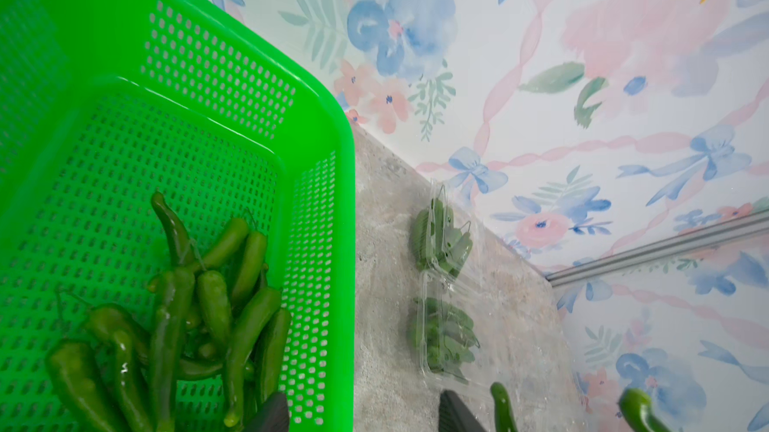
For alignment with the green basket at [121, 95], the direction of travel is left.
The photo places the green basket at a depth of 27.1 cm.
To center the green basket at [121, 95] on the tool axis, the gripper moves 22.7 cm to the left and 7.6 cm up.
